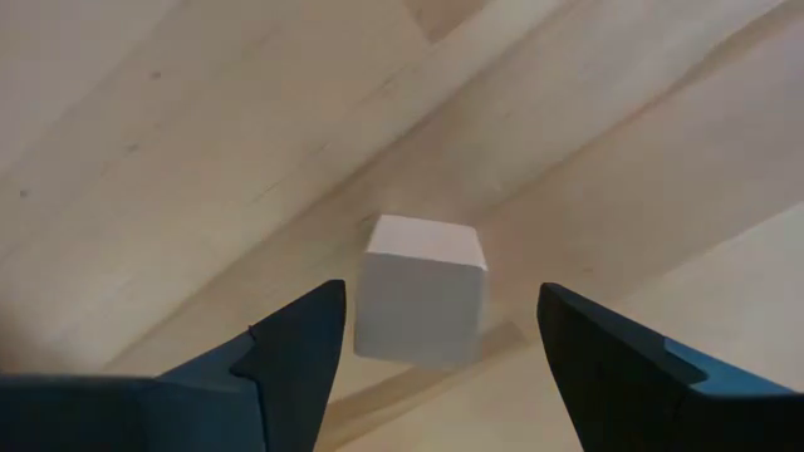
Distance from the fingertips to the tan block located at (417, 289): eighteen millimetres.
